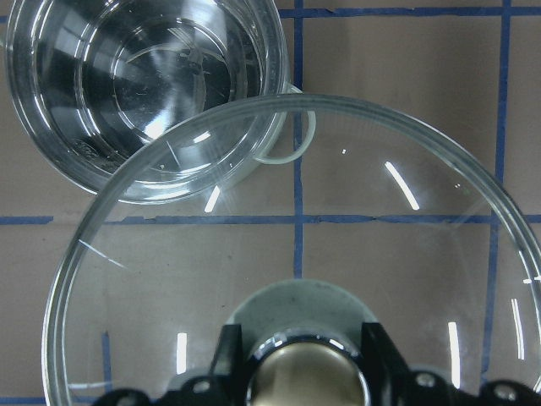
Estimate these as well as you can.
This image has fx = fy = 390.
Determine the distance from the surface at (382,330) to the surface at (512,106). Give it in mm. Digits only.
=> 421
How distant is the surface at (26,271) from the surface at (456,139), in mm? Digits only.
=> 549
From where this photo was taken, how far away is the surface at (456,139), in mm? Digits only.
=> 461
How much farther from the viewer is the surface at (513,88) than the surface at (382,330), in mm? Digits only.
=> 306
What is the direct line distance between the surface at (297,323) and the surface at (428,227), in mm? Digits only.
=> 374
